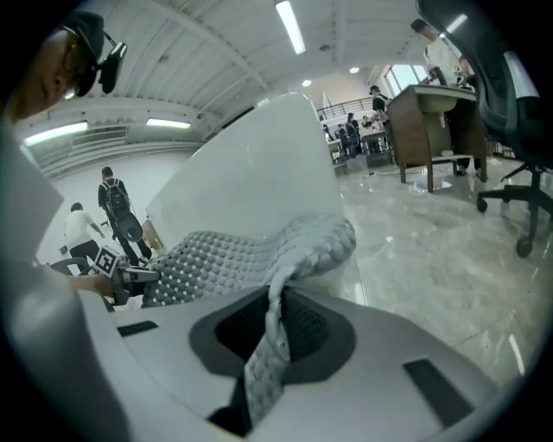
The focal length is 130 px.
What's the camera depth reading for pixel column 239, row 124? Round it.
approximately 35 cm
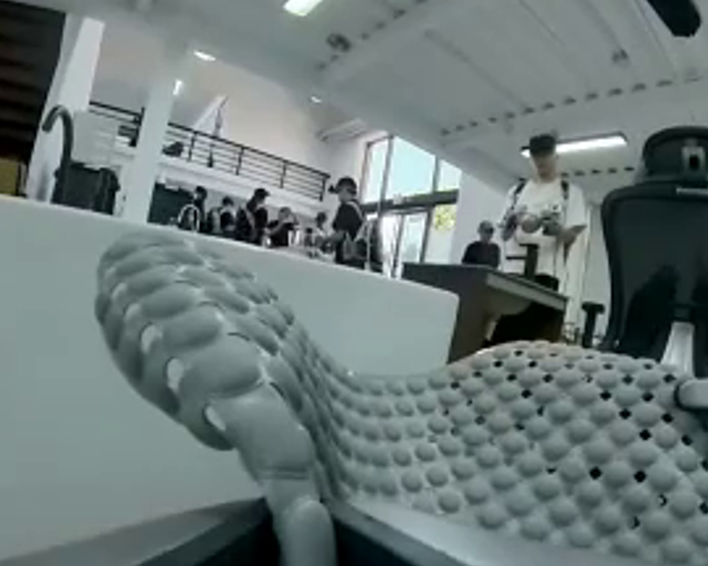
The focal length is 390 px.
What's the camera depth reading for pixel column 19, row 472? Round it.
approximately 28 cm
